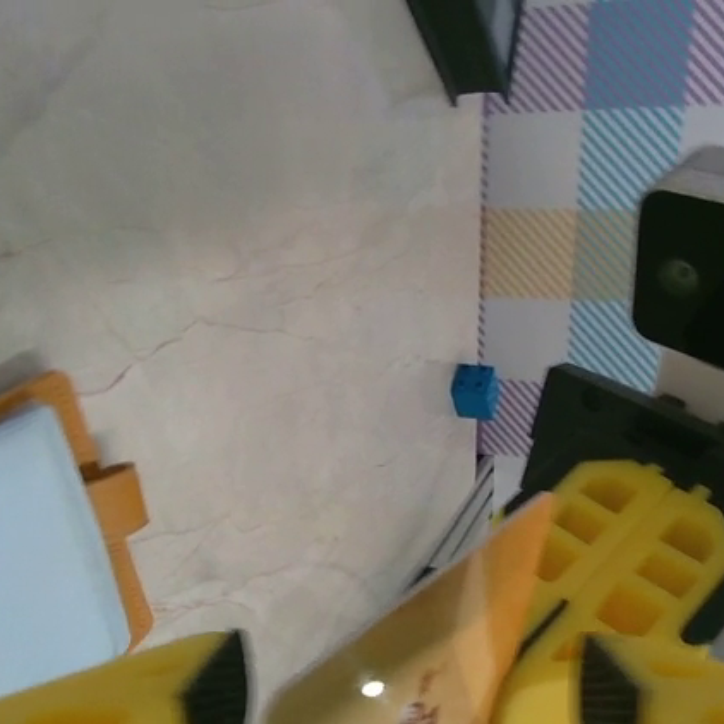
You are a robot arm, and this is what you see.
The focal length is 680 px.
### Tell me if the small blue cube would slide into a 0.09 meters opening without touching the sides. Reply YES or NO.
YES

